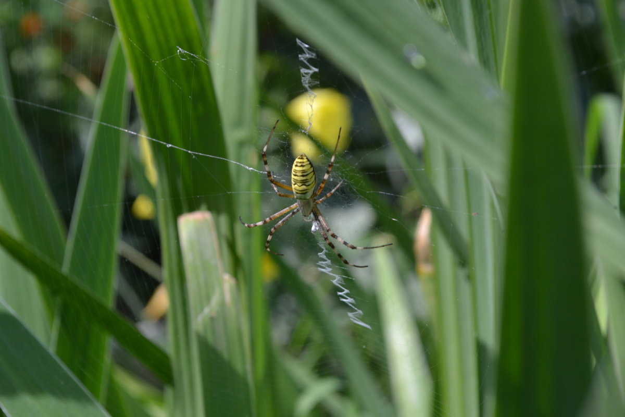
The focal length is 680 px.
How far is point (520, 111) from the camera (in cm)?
10.3
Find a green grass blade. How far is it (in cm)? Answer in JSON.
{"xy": [96, 231], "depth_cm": 19.0}
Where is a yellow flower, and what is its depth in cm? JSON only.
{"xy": [320, 121], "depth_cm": 27.1}
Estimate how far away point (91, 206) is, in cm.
18.9
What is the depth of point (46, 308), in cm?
18.7
